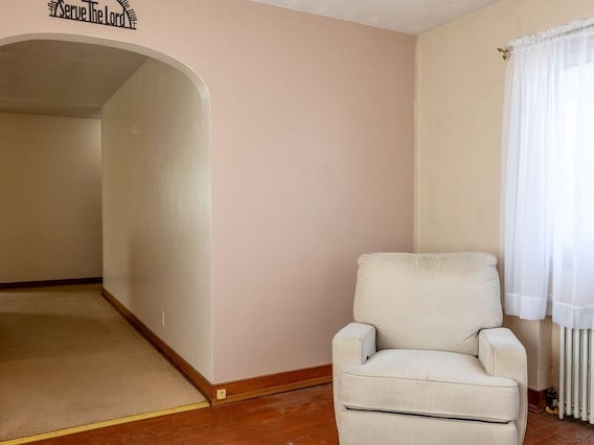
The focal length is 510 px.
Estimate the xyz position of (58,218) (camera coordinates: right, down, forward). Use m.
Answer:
(-3.57, -0.05, 7.73)

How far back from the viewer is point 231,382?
10.3ft

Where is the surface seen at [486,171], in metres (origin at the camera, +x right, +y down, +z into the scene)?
(1.21, -0.32, 3.21)

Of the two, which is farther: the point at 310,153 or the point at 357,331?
the point at 310,153

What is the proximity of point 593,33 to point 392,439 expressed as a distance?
2.20 m

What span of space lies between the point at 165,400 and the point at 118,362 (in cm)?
95

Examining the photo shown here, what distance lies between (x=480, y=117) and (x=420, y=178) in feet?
2.25

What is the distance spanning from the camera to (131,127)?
17.1ft

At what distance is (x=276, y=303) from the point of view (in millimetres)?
3292

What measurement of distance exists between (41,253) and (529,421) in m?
7.06

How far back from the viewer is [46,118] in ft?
24.9

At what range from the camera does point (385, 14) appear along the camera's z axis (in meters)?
3.31

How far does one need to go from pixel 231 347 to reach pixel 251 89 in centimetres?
160

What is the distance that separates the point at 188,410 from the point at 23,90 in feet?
14.8

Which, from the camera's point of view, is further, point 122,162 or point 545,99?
point 122,162

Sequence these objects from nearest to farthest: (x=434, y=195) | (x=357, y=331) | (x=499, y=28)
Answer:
(x=357, y=331), (x=499, y=28), (x=434, y=195)

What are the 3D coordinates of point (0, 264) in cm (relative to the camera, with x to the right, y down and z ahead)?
(-423, 61, 741)

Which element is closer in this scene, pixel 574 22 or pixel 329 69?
pixel 574 22

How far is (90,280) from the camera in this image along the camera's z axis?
312 inches

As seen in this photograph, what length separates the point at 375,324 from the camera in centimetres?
281

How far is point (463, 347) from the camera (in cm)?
268

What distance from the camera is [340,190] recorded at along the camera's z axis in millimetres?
3509

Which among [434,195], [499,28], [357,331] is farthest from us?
[434,195]
